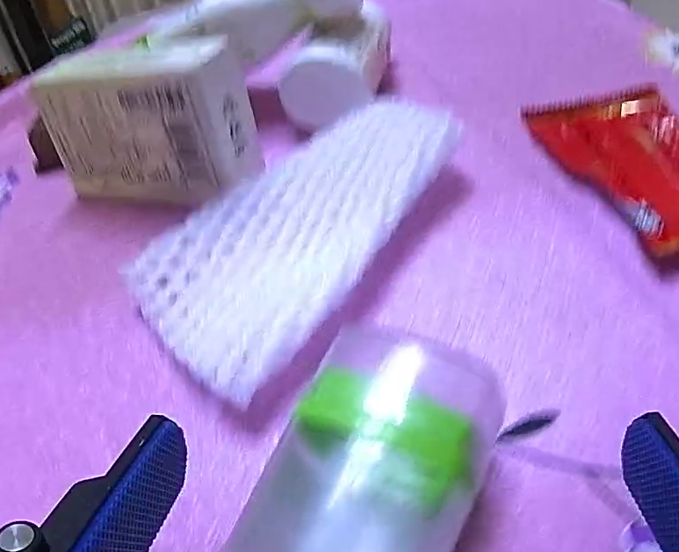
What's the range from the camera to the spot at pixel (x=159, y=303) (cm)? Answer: approx. 19.4 centimetres
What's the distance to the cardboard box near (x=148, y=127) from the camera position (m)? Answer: approx. 0.220 metres
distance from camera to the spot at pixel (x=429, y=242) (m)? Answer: approx. 0.213 metres
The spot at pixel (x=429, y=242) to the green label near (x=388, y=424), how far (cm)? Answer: approx. 11.1 centimetres
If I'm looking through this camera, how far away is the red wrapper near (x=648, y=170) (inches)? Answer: approx. 8.2 inches
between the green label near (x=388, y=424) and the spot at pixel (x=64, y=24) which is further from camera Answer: the spot at pixel (x=64, y=24)
